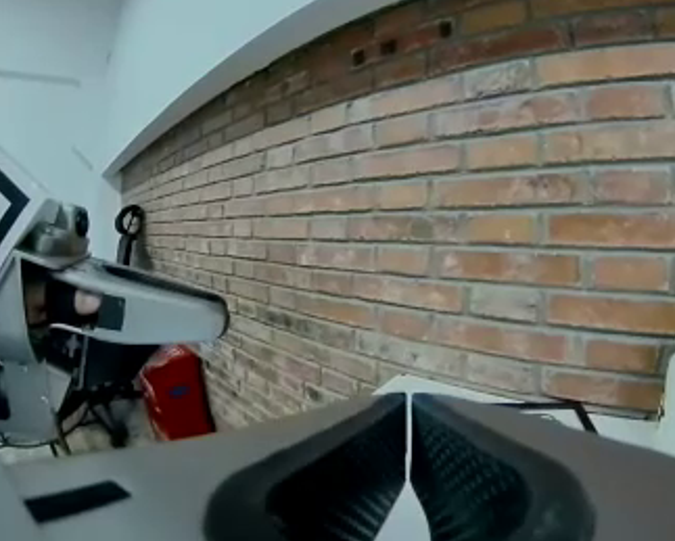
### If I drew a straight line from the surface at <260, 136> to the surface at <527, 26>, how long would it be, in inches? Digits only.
26.8

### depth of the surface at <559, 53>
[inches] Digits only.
12.0

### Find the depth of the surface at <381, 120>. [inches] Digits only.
21.1

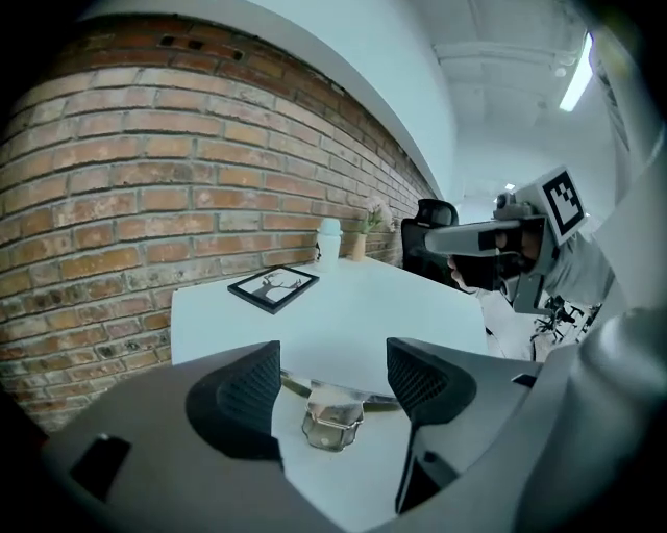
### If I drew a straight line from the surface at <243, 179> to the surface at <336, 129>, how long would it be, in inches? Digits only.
15.3

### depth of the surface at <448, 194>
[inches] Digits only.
76.0

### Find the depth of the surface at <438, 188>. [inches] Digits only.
53.4

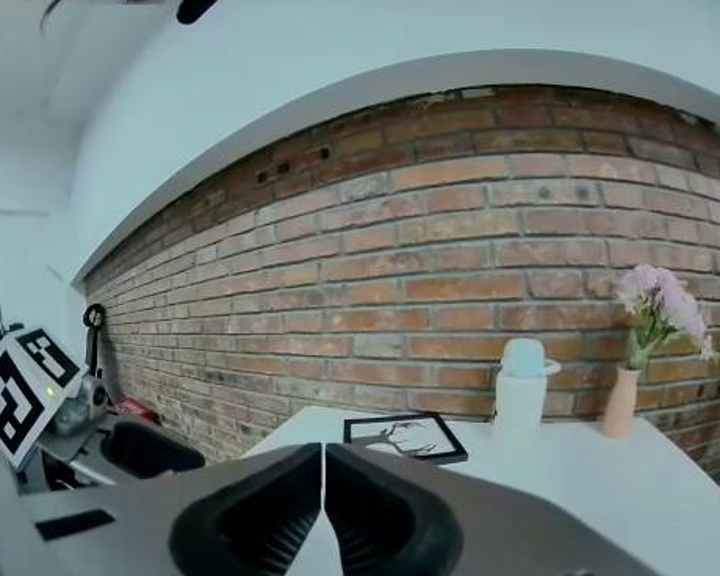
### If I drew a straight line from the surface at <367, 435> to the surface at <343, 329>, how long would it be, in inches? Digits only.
9.0

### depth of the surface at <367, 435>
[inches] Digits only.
15.2

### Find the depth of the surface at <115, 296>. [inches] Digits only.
39.2

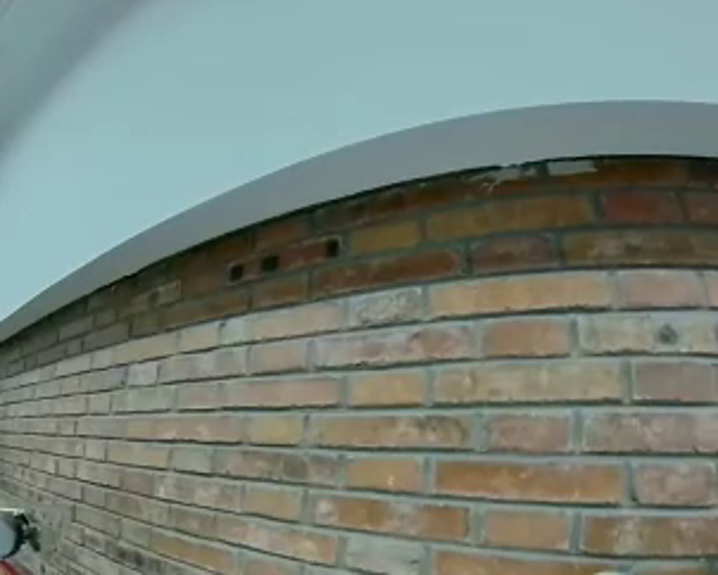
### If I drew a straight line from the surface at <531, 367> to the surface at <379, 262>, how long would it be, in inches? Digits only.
10.0

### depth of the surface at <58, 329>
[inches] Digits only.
35.5

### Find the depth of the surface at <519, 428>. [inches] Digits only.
15.7

